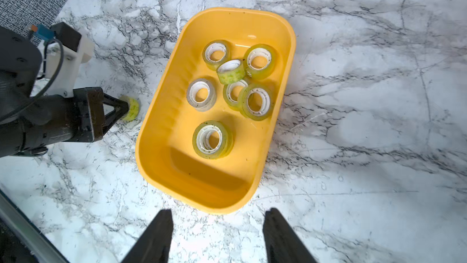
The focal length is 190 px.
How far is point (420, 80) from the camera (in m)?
0.246
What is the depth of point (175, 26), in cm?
38.9
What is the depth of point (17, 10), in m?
0.478
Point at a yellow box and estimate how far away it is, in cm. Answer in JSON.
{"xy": [158, 124], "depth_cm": 27.9}
